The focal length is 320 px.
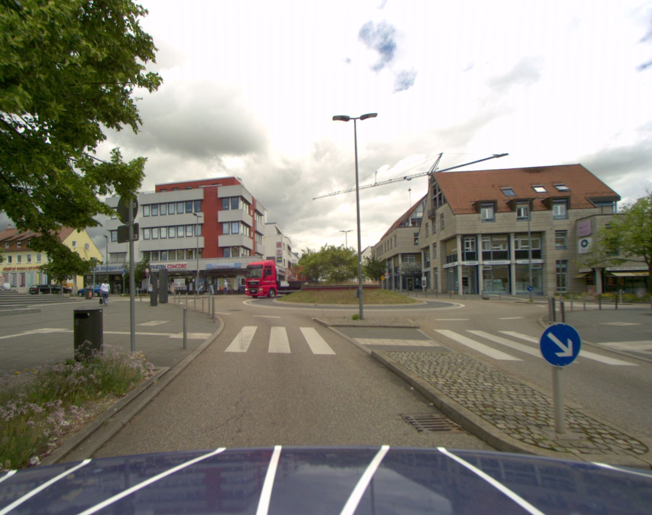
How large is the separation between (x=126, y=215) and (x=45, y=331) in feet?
24.7

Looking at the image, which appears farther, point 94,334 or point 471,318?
point 471,318

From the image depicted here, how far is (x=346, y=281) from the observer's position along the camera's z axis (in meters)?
26.8

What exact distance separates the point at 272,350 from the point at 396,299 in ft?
57.7

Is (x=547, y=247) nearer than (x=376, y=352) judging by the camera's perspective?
No

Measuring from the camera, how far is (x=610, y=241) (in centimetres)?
3384

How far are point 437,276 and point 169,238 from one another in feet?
128

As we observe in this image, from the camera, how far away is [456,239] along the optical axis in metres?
41.6

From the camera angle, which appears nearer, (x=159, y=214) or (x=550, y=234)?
(x=550, y=234)

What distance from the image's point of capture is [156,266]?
42.1m

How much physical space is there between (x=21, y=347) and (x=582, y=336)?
1636 centimetres

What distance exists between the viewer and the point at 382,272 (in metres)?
56.8

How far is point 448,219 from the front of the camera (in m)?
42.5

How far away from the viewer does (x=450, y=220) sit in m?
41.8

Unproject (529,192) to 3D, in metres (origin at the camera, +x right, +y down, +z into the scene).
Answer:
(23.95, -7.58, 43.70)

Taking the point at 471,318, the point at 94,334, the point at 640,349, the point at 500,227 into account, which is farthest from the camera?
the point at 500,227

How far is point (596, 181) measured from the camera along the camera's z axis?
45.1 m

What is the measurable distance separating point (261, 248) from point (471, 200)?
31194mm

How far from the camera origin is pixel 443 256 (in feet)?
146

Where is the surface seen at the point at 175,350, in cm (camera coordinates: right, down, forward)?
(-373, 228, 721)

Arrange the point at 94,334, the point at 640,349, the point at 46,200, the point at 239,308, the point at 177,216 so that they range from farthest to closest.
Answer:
the point at 177,216
the point at 239,308
the point at 640,349
the point at 94,334
the point at 46,200

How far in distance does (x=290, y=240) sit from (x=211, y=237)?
90.8 ft

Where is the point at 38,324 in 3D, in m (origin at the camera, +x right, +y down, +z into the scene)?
(-11.01, 2.52, 10.43)
